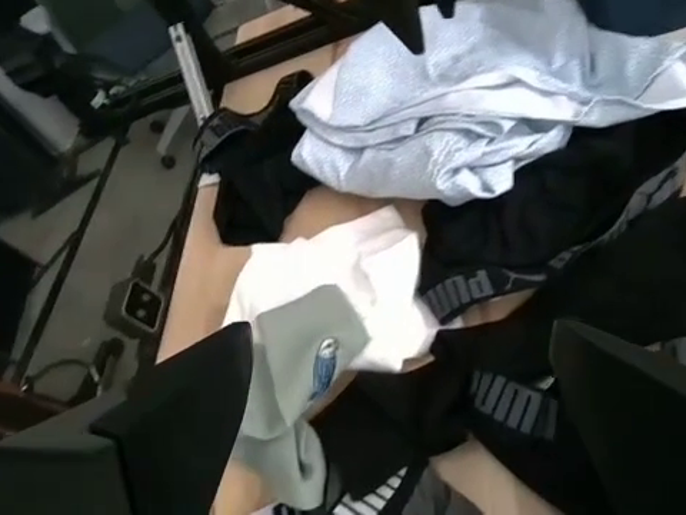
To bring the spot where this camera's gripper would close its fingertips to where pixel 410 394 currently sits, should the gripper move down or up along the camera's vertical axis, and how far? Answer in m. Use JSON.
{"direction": "down", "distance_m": 0.079}

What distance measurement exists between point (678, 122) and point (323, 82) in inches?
13.03

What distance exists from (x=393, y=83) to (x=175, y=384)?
16.85 inches

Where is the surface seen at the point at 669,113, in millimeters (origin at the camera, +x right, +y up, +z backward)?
(272, 120, -369)

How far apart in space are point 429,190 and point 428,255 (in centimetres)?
5.5

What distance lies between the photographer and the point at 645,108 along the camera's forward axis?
13.79 inches

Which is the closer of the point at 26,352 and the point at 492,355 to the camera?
the point at 492,355

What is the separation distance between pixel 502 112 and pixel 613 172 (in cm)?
9.7

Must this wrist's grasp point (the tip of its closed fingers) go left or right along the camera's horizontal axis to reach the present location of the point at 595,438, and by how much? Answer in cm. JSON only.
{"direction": "right", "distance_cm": 3.3}

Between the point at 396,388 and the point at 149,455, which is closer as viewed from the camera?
the point at 149,455

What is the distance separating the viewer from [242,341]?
3.86 inches

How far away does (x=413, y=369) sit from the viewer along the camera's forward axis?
1.145 ft

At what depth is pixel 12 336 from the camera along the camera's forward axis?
206.2 centimetres

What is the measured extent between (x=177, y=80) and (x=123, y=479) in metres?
0.862

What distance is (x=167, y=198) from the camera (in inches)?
91.12

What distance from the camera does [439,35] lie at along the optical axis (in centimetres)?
45.1

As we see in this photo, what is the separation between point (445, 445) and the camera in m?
0.298

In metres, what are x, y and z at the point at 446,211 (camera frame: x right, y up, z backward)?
(0.090, 0.040, -0.397)

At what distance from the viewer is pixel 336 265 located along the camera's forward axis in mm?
407

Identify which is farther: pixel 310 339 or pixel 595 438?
pixel 310 339

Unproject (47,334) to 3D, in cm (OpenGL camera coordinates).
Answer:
(-128.2, -33.3, -206.5)

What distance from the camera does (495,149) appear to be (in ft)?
1.193

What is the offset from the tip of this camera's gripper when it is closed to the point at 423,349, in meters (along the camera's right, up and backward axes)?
(0.047, -0.053, -0.248)

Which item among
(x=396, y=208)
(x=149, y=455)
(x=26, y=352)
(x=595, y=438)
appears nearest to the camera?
(x=149, y=455)

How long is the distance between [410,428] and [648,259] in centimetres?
20.4

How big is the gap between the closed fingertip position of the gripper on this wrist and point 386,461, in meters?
0.229

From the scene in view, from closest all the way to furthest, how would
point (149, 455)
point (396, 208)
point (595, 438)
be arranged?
point (149, 455), point (595, 438), point (396, 208)
